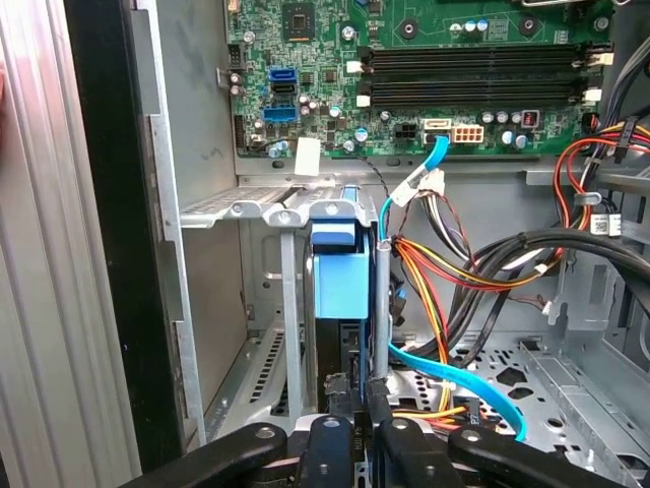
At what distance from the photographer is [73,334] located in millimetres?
355

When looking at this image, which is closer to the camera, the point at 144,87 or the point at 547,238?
the point at 144,87

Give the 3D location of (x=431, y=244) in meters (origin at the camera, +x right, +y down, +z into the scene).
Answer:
(0.081, -0.003, 0.307)

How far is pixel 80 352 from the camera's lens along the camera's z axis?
35.9 cm

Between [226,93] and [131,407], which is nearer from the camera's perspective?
[131,407]

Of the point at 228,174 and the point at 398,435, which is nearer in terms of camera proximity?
the point at 398,435

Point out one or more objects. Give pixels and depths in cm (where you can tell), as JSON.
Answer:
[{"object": "black case wall", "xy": [124, 256], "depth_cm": 14.4}, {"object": "motherboard", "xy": [427, 61], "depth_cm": 25.9}, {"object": "disk", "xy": [335, 285], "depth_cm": 15.9}, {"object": "flat blue cable", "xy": [457, 376]}]

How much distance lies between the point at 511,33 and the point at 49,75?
331mm

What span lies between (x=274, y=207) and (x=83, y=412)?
34.8cm

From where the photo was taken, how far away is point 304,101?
0.874ft

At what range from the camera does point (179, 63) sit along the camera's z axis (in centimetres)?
20.3

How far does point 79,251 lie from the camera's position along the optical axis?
0.34 metres

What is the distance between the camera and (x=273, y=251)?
0.32 m

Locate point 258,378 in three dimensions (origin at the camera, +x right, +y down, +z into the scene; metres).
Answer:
(-0.042, 0.082, 0.253)

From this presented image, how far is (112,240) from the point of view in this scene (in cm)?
14.2

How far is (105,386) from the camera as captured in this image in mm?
367

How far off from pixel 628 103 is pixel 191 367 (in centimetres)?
31.6

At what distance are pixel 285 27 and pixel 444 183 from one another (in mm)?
150
